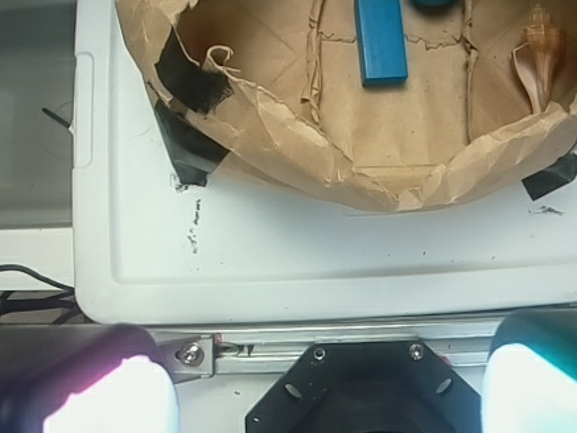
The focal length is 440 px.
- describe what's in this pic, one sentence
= A wrist or gripper camera looks down at a white plastic surface with a cut-down brown paper bag taped to it, holding a few items including a blue block and a spiral seashell, with gripper hardware along the bottom edge.
- Along the viewing direction, how far away is the surface at column 564, row 192, in cm? Number only.
= 28.3
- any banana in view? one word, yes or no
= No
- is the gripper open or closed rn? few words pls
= Looks open
- Compare the depth of the surface at column 243, row 130 and the blue block seen at column 380, row 37; which is closer to the camera?
= surface at column 243, row 130
